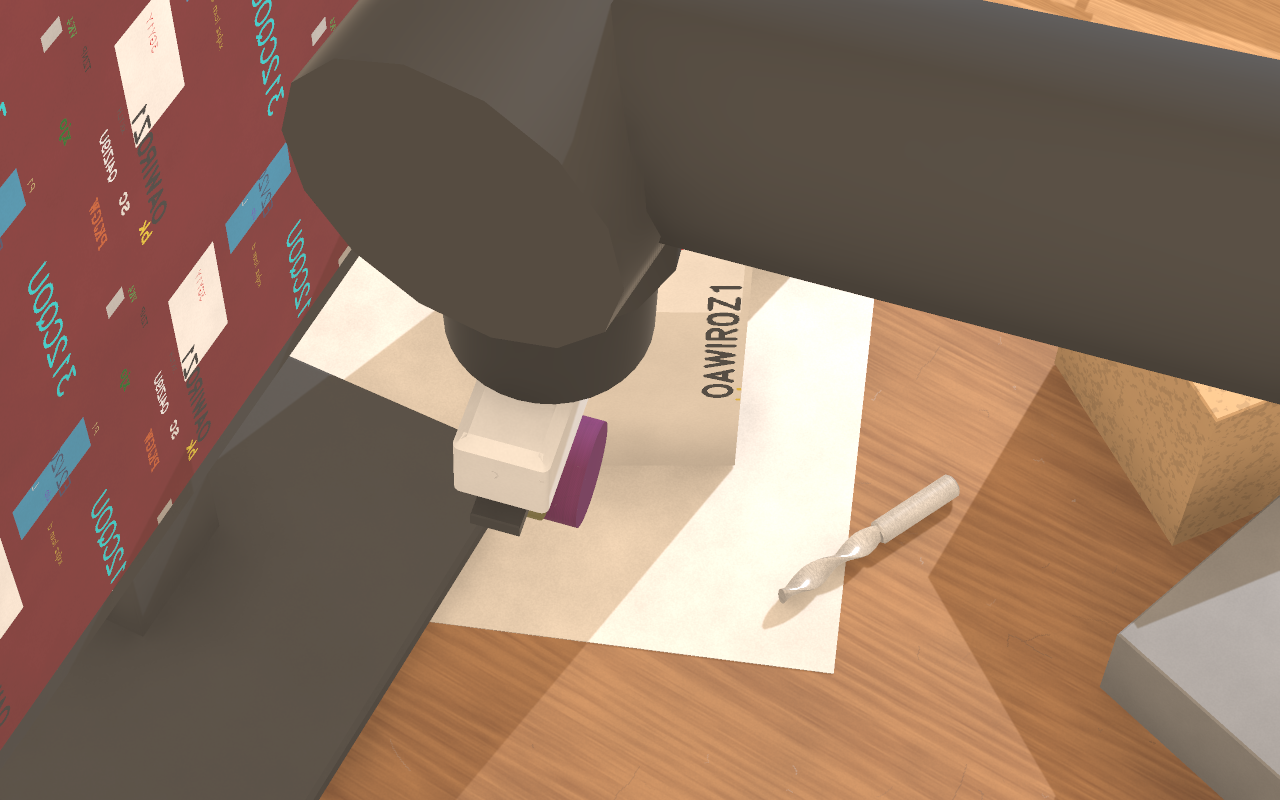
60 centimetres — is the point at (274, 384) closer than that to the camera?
no
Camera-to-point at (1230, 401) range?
around 101.2 centimetres
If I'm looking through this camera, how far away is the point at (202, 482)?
around 103.4 centimetres
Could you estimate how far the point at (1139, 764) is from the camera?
around 103.0 centimetres
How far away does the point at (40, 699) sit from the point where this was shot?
around 94.9 centimetres
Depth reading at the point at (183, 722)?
around 102.0 centimetres
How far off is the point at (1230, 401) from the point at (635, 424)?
around 22.7 centimetres
